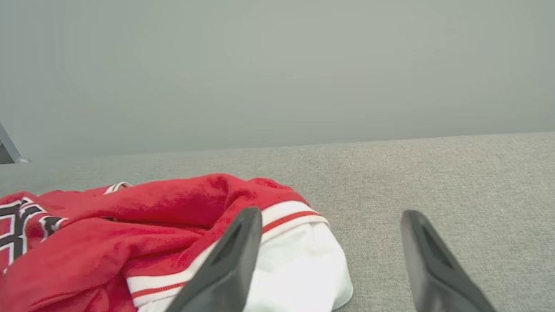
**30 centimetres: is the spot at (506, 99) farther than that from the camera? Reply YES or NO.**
YES

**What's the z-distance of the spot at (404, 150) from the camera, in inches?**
14.8 inches

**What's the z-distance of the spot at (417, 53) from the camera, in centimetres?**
52.1 centimetres

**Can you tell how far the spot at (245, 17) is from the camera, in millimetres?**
555 millimetres

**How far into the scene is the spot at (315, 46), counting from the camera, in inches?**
21.7 inches

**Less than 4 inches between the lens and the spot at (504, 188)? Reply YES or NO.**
NO

